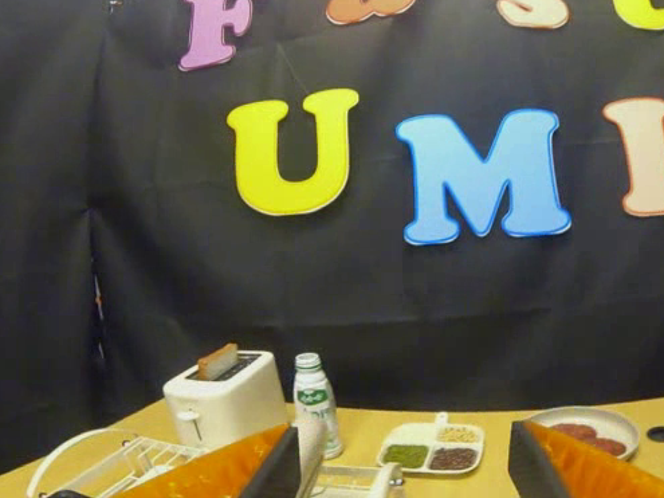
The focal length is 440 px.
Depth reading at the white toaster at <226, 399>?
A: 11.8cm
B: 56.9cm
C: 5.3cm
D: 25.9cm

B

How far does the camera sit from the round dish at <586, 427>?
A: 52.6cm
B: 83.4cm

A

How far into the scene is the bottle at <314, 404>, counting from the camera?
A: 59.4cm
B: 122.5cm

A

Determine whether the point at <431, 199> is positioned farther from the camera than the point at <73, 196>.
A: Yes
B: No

B

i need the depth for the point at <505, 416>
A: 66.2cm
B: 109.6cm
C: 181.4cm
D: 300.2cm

A

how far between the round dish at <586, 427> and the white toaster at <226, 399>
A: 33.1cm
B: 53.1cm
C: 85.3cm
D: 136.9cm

B

